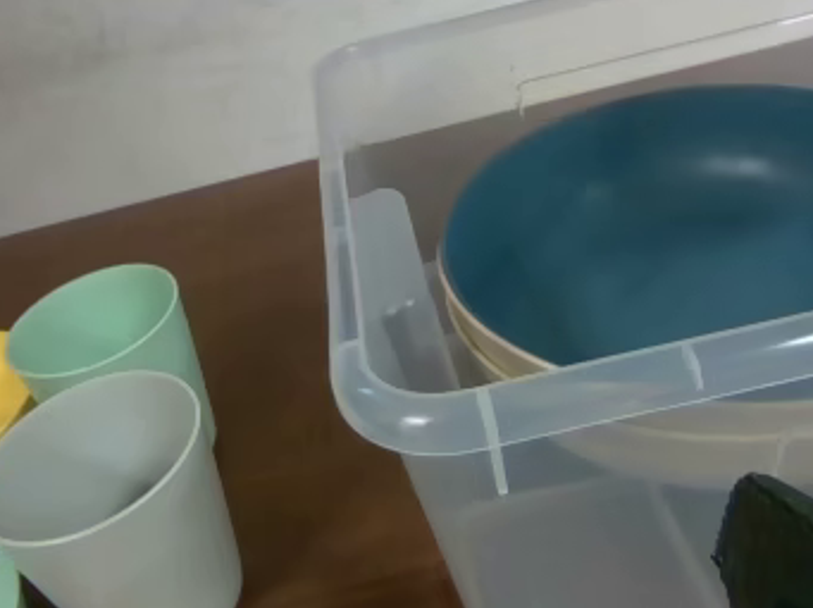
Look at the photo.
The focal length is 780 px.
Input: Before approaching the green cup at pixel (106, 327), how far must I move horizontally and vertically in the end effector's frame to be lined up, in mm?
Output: left 119 mm, then down 121 mm
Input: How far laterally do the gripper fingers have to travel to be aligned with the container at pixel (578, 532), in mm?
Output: right 57 mm
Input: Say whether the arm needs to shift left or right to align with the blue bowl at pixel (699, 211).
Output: right
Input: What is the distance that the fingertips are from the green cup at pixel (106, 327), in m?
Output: about 0.292 m
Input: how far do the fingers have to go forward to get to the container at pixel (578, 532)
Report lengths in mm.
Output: about 77 mm
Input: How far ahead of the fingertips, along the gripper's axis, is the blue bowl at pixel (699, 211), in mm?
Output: about 269 mm
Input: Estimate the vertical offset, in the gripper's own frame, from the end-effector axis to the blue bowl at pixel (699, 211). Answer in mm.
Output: down 75 mm
